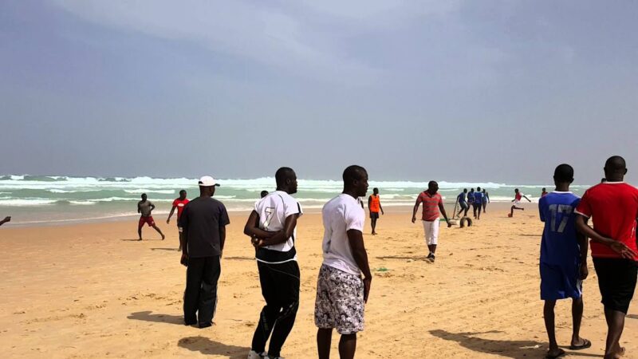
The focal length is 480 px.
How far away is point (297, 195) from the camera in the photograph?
51188 millimetres

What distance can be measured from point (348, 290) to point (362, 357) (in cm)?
151

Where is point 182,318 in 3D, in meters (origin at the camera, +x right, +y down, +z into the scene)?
(-1.85, 1.89, 6.57)

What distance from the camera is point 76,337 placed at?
5777 millimetres

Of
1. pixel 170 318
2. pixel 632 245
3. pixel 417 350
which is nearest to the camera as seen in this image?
pixel 632 245

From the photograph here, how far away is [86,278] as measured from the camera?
9664 millimetres

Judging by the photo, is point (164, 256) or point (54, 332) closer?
point (54, 332)

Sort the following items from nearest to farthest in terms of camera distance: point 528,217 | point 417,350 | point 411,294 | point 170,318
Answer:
point 417,350 → point 170,318 → point 411,294 → point 528,217

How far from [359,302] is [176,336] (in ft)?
9.41

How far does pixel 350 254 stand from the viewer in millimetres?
3939

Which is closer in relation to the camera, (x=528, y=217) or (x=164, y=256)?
(x=164, y=256)

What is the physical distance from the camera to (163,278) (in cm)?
950

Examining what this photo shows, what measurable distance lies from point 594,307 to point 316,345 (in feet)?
13.8

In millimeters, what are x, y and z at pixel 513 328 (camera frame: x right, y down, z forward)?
(2419, 1845, 6008)

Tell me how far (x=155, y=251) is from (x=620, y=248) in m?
11.7

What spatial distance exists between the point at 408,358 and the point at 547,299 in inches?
60.0

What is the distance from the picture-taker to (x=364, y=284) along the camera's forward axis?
4000 mm

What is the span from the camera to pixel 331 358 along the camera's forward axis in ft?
16.9

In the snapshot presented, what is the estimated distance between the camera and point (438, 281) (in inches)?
354

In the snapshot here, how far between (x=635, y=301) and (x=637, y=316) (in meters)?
0.90

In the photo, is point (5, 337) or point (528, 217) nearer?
point (5, 337)

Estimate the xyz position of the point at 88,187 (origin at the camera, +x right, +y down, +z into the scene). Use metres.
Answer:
(-26.89, 0.98, 56.59)

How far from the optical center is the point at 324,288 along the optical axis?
158 inches
